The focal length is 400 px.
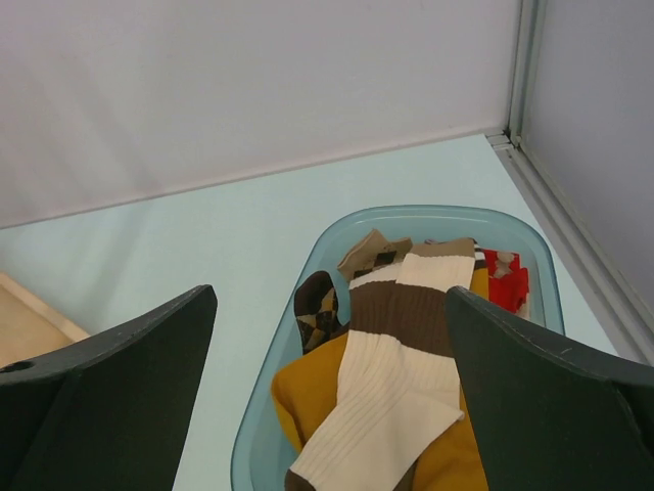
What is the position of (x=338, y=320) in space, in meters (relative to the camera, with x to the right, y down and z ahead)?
(0.008, 0.083, 0.460)

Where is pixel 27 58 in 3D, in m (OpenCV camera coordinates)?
(-0.470, -0.293, 0.611)

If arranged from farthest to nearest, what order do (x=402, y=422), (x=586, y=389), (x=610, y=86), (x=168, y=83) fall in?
1. (x=168, y=83)
2. (x=610, y=86)
3. (x=402, y=422)
4. (x=586, y=389)

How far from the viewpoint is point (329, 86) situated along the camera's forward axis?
66.1cm

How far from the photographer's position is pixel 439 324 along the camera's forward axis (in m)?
0.357

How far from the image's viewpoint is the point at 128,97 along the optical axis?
2.163 ft

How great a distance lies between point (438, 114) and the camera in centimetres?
70.4

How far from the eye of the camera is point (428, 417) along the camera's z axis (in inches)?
12.40

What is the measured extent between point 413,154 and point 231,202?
0.328 meters

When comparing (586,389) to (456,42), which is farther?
(456,42)

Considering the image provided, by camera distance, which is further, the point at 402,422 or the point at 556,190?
the point at 556,190

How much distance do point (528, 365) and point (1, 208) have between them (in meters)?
1.023

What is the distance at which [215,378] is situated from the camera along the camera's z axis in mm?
459

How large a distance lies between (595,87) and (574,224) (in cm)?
17.3

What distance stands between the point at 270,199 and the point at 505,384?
616 mm

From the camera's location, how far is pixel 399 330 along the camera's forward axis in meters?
0.353

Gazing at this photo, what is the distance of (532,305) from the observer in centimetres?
37.6

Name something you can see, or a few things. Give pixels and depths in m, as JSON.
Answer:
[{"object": "translucent blue plastic tub", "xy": [439, 212], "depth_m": 0.464}]
